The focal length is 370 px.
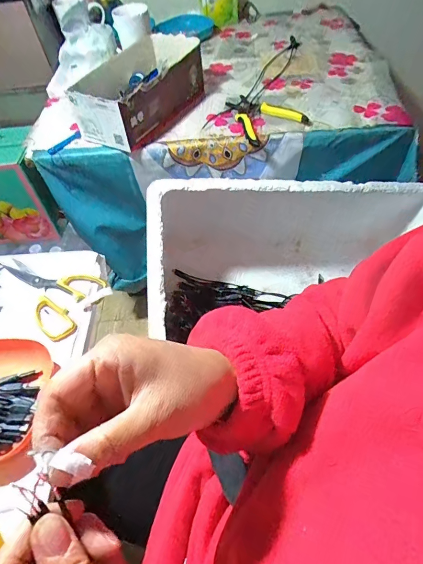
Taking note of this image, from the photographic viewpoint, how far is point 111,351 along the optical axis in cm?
21.8

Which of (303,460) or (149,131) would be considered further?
(149,131)

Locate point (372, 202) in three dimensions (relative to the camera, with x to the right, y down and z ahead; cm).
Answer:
(28.1, -13.8, 65.1)

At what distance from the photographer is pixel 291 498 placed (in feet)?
0.795

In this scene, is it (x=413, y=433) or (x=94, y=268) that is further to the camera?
(x=94, y=268)

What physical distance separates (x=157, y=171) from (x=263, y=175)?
0.204 metres

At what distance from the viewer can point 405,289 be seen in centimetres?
24.9

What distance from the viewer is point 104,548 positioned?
0.187m

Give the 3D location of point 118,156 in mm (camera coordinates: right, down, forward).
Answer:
(-170, -229, 680)

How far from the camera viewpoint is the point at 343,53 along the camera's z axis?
77.8 cm

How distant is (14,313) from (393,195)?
62.8 cm

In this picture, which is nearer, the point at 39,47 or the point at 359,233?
the point at 359,233

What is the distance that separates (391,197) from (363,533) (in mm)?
575

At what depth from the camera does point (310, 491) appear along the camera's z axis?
9.24 inches

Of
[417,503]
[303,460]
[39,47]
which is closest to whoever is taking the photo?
[417,503]

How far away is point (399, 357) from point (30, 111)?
95.3 cm

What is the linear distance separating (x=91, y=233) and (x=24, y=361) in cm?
44.2

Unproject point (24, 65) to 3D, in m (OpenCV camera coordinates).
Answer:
(-0.436, -0.502, 0.867)

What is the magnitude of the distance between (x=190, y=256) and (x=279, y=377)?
550 millimetres

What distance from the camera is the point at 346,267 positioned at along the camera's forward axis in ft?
2.656

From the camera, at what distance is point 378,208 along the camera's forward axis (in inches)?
26.11

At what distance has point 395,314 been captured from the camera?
25.5cm

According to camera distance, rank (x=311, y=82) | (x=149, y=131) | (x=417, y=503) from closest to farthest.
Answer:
(x=417, y=503)
(x=149, y=131)
(x=311, y=82)
